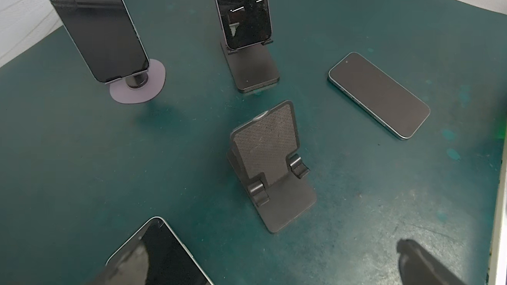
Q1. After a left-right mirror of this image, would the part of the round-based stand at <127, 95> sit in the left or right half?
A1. right

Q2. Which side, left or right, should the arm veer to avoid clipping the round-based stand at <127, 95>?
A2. right

